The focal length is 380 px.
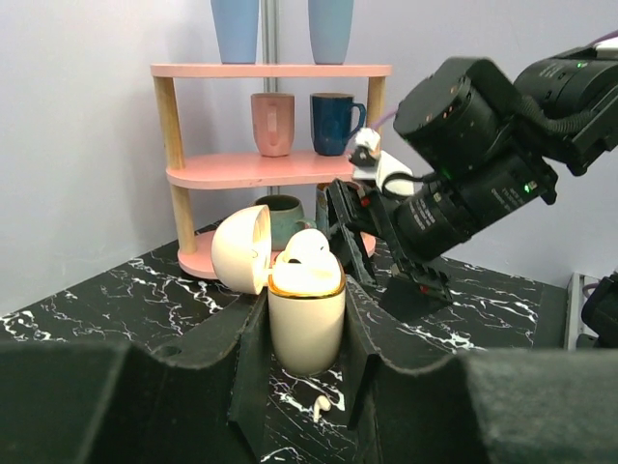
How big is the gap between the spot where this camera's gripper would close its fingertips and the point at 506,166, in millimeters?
191

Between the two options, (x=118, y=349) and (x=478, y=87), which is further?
(x=478, y=87)

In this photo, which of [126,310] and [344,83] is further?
[344,83]

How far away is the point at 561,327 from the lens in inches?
23.11

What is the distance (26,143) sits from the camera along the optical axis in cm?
55.4

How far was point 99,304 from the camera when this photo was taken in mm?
620

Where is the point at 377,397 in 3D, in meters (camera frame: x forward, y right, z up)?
(0.061, 0.011, -0.026)

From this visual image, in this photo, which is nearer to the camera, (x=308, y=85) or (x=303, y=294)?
(x=303, y=294)

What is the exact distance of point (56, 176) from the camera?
0.600 m

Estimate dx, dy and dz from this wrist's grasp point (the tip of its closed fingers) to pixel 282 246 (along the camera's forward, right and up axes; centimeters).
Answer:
(57.2, -5.1, -0.2)

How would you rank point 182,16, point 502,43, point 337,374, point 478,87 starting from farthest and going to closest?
1. point 182,16
2. point 502,43
3. point 337,374
4. point 478,87

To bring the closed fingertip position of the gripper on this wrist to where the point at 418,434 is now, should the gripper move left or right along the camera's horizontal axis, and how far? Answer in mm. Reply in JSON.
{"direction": "right", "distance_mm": 16}

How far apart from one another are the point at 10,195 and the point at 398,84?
0.710m

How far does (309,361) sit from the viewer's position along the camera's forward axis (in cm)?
10.3

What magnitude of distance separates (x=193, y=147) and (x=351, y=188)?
1.881ft

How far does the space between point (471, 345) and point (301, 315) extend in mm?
523

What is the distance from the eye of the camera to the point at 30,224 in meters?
0.588

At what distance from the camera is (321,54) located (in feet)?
2.148

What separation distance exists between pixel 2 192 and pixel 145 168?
0.774 feet

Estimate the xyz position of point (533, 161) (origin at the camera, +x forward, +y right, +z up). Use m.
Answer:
(0.258, 0.154, 0.051)

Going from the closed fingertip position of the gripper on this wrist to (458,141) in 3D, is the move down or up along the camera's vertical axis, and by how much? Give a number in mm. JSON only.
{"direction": "up", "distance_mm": 81}

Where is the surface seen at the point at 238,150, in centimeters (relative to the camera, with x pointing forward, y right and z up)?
(92.6, -17.8, 20.9)

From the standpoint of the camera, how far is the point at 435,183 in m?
0.300

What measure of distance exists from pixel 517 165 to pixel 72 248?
0.688 meters

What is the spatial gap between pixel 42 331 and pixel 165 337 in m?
0.190

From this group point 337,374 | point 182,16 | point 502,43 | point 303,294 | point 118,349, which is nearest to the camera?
point 118,349

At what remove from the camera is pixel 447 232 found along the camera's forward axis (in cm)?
29.2
